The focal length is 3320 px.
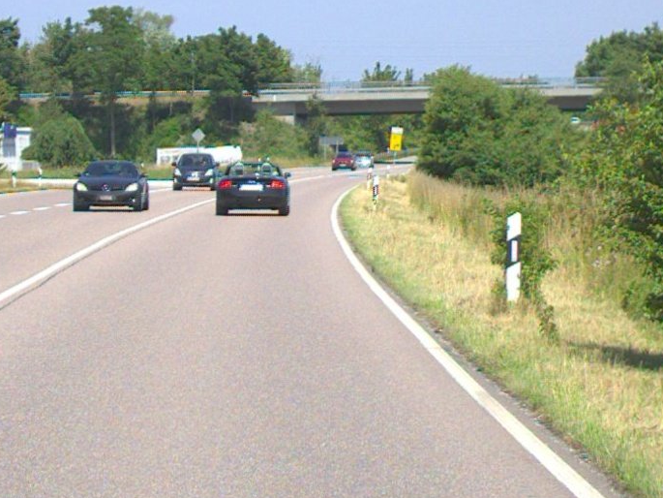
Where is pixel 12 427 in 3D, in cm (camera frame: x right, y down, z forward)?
(-173, 96, 1796)

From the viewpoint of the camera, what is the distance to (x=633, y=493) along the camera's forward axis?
14974 millimetres

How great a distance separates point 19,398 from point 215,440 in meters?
2.75

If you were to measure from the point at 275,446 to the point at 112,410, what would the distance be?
86.2 inches

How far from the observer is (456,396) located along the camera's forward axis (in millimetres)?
20577

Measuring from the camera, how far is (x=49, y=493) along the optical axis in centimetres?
1458

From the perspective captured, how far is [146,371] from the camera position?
2256 cm

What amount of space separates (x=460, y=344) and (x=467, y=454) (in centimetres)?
908

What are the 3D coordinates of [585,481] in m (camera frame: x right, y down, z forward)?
(1.18, 1.07, 15.49)

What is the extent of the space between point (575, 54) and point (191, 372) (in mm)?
3527

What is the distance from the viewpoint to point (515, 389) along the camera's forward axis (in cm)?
2128

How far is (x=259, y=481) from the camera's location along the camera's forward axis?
1528 cm

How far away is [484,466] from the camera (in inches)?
637

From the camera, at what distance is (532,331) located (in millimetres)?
26012

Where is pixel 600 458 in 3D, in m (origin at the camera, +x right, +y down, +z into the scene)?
(1.35, 1.04, 16.69)

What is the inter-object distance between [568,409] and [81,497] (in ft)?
17.6

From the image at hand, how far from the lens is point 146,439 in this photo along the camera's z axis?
1734cm
